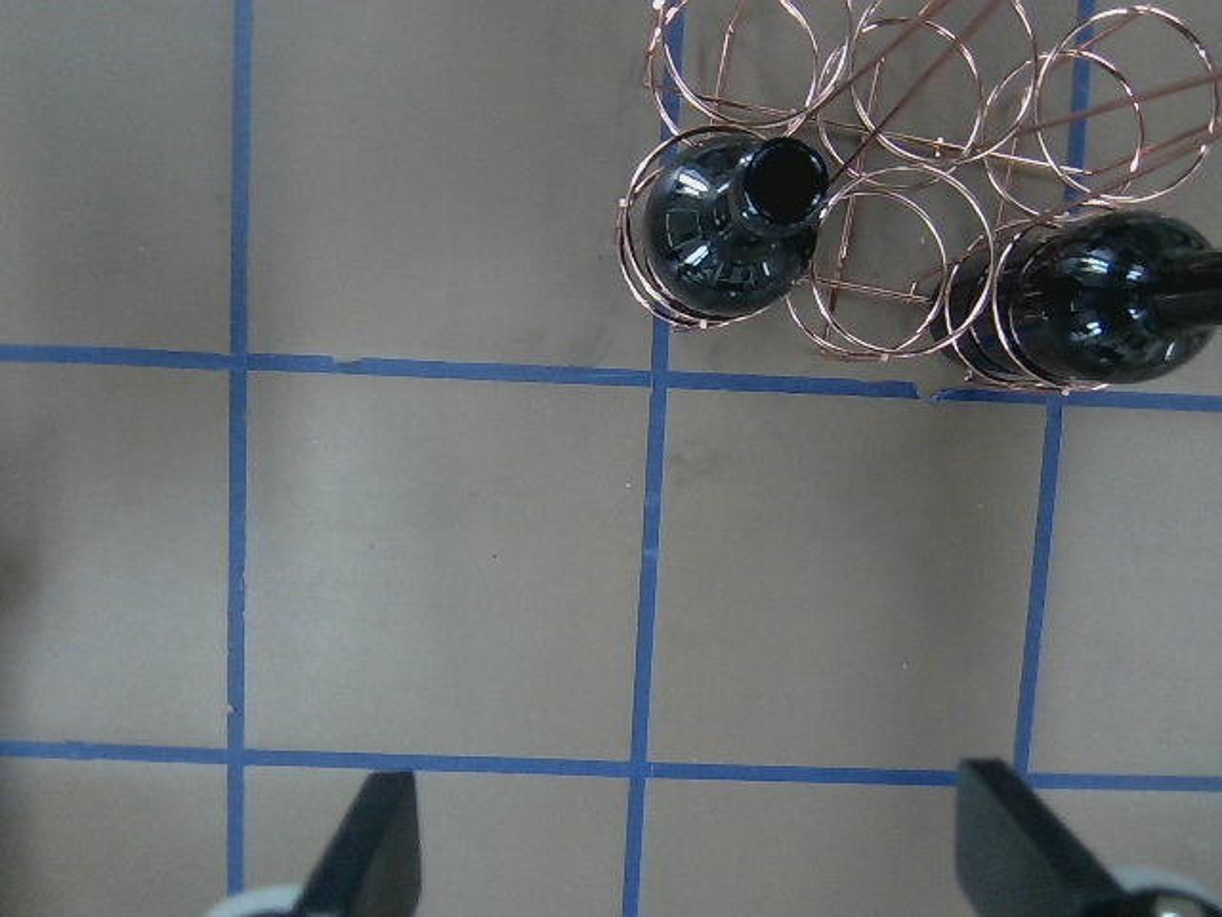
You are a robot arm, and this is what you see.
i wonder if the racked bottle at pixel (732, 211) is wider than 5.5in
no
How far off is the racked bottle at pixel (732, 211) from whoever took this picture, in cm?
Roughly 27.9cm.
